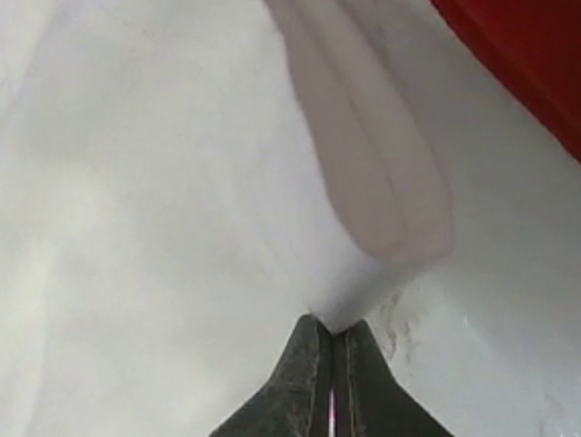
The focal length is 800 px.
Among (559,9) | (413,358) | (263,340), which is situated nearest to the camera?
(559,9)

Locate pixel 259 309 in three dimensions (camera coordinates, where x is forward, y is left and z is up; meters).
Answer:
(0.193, 0.007, -0.022)

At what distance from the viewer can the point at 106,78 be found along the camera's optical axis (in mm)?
200

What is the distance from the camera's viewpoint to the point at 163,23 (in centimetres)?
18.4

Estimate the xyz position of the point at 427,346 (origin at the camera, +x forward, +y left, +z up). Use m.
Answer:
(0.169, -0.030, -0.028)

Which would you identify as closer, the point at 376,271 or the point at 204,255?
the point at 376,271

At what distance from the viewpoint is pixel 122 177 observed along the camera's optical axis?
0.680ft

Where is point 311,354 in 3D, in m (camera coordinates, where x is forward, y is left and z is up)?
(0.121, -0.003, -0.021)

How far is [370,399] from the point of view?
100 millimetres

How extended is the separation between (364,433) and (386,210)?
74 mm

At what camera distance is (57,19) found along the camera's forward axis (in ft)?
0.666

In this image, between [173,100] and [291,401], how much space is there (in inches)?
4.22

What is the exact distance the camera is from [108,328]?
0.225 meters

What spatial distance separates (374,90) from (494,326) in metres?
0.054

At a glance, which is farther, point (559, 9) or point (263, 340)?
point (263, 340)

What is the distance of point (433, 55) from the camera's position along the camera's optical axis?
0.508 ft

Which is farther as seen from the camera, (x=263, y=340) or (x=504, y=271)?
(x=263, y=340)

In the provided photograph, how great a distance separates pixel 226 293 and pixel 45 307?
71 mm

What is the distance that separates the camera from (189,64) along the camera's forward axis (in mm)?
184

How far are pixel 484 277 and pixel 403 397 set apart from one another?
0.206 ft

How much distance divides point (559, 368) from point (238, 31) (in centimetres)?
9.6

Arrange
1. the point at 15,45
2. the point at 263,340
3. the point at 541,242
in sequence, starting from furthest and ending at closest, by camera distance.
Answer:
1. the point at 15,45
2. the point at 263,340
3. the point at 541,242

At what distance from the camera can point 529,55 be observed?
118 millimetres
